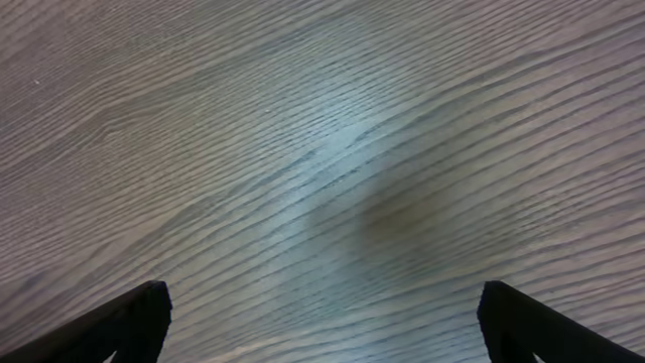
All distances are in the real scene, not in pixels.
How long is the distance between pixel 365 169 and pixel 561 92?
14.5 centimetres

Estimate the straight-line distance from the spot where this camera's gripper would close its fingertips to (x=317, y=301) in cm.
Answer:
16.6

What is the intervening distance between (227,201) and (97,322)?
7.59 inches

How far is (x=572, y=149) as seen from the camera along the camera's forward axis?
22.3 centimetres

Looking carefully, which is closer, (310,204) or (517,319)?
(517,319)

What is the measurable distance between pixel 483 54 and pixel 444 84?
0.033 meters

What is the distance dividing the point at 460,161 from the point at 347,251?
10.5 centimetres

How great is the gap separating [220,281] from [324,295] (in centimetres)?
8.4

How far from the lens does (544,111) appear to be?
22.5 cm

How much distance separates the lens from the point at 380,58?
23.9 centimetres

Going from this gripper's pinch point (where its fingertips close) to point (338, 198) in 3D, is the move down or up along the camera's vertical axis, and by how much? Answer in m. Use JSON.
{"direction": "up", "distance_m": 0.021}

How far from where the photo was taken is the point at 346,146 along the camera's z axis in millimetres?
244

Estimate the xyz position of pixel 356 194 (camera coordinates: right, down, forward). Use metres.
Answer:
(0.027, 0.010, 0.244)

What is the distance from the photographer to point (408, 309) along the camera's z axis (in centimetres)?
24.1

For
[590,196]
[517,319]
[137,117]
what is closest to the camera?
[517,319]

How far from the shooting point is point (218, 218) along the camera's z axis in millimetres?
259

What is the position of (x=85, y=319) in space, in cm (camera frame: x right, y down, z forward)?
(-5.0, 3.0, 6.9)

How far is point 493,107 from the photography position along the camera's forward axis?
22.9 centimetres

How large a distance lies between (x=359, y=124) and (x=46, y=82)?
0.268 meters

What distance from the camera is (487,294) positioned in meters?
0.091

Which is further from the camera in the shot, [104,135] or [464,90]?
[104,135]

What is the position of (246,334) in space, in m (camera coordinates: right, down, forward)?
(-0.058, 0.123, 0.259)

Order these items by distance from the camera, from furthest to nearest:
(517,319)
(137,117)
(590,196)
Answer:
(137,117)
(590,196)
(517,319)

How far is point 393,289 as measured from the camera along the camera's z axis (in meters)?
0.242

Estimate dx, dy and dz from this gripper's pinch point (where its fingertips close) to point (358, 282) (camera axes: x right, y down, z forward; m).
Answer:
(0.029, 0.042, 0.151)

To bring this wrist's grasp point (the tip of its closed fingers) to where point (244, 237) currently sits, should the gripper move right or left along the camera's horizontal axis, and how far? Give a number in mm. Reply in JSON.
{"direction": "left", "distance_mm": 59}

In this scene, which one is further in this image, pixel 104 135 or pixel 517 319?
pixel 104 135
